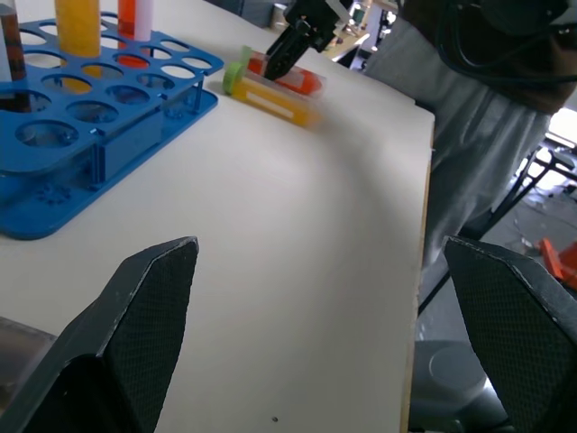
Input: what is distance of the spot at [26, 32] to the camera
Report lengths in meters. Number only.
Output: 0.268
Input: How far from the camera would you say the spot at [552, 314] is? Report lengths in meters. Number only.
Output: 0.061
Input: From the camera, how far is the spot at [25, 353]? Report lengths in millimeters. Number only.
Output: 125
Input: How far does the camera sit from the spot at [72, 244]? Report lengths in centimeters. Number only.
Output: 19.2
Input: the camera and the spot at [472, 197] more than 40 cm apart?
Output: yes
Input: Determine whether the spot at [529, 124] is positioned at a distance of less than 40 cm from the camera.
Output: no
